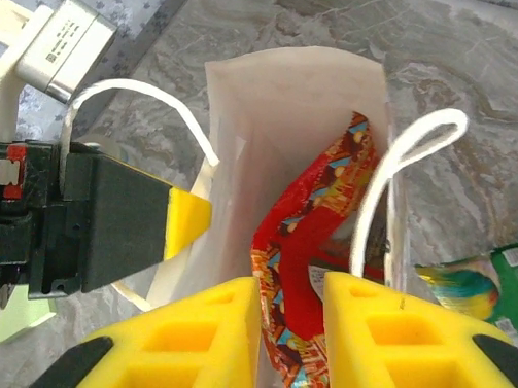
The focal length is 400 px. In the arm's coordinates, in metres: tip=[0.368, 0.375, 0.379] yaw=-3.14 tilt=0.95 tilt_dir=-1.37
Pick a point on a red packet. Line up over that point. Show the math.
Red packet: at (321, 198)
Where the gripper would land: (387, 334)
Offset right in the picture ≈ -0.024 m
Offset up in the picture ≈ 0.082 m
Picture right, in the arm's axes = (cos(yaw), sin(yaw)) = (cos(-3.14), sin(-3.14)) = (-1.000, -0.002)
Picture up, in the arm's axes = (-sin(yaw), cos(yaw)) = (0.002, -1.000)
Move = offset right · picture right + offset up · picture up = -0.024 · (-1.000, -0.002) + 0.082 · (0.002, -1.000) = (0.024, -0.082) m
Target = tip + move = (0.368, 0.375) + (0.024, -0.082) = (0.392, 0.293) m
Length of the move = √(0.024² + (-0.082)²) = 0.085 m
Lined up to begin with (within 0.02 m)? 0.085 ≥ 0.02, so no
